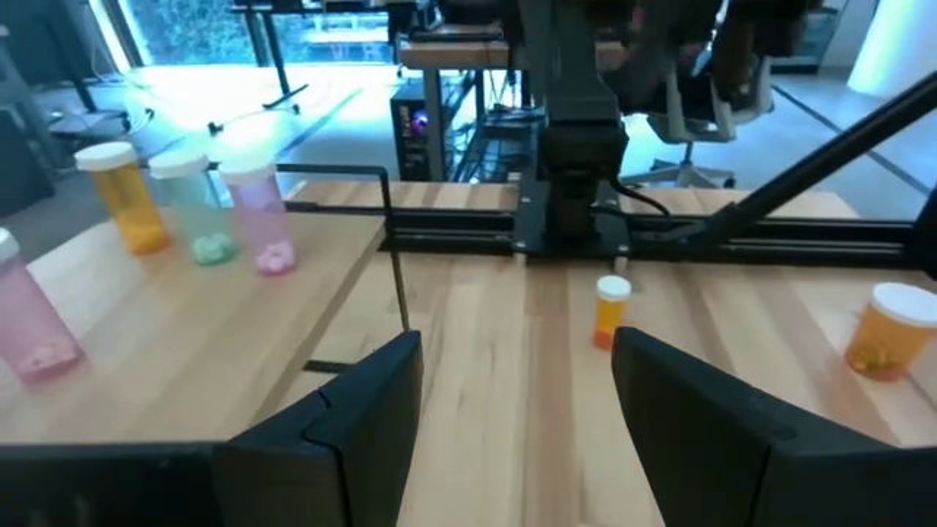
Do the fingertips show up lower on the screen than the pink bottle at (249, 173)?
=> Yes.
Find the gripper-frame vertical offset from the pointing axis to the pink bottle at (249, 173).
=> Up by 2.1 centimeters.
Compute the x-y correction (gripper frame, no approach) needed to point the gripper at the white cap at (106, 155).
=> Left by 20.7 centimeters, then up by 2.6 centimeters.
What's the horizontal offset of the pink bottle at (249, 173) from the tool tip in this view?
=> Left by 11.9 centimeters.
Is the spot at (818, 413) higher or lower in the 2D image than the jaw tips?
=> Lower.
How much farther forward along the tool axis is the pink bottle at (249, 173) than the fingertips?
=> ~13.3 centimeters.
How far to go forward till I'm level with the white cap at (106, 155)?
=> ~15.9 centimeters.
